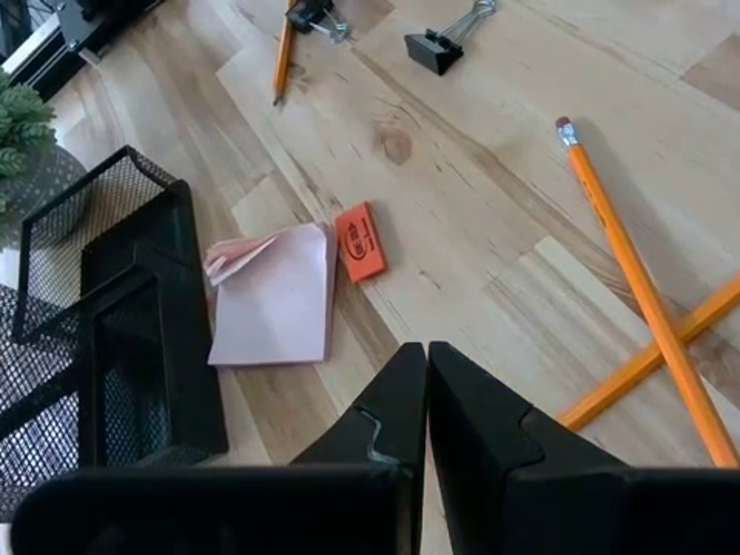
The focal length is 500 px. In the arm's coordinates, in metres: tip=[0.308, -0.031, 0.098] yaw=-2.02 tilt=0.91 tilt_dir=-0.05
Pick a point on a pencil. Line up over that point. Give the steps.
Pencil: pixel (699, 403)
Where the gripper would land: (542, 442)
Gap right in the picture ≈ 0.057 m
Gap up in the picture ≈ 0.008 m
Picture right, in the arm's axes = (cos(yaw), sin(yaw)) = (cos(-2.02), sin(-2.02)) = (-0.434, -0.901)
Picture up, in the arm's axes = (-sin(yaw), cos(yaw)) = (0.901, -0.434)
Move = gap right · picture right + gap up · picture up = 0.057 · (-0.434, -0.901) + 0.008 · (0.901, -0.434) = (-0.018, -0.055) m
Target = tip + move = (0.308, -0.031) + (-0.018, -0.055) = (0.290, -0.086) m
Distance to move = √((-0.018)² + (-0.055)²) = 0.058 m
Lined up to begin with (within 0.02 m)? 0.058 ≥ 0.02, so no
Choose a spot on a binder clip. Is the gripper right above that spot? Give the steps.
Binder clip: pixel (435, 48)
Where the gripper would land: (542, 442)
Gap right in the picture ≈ -0.027 m
Gap up in the picture ≈ 0.224 m
Picture right, in the arm's axes = (cos(yaw), sin(yaw)) = (cos(-2.02), sin(-2.02)) = (-0.434, -0.901)
Picture up, in the arm's axes = (-sin(yaw), cos(yaw)) = (0.901, -0.434)
Move = gap right · picture right + gap up · picture up = -0.027 · (-0.434, -0.901) + 0.224 · (0.901, -0.434) = (0.214, -0.073) m
Target = tip + move = (0.308, -0.031) + (0.214, -0.073) = (0.522, -0.104) m
Distance to move = √(0.214² + (-0.073)²) = 0.226 m
Lined up (within 0.02 m)? 0.226 ≥ 0.02, so no
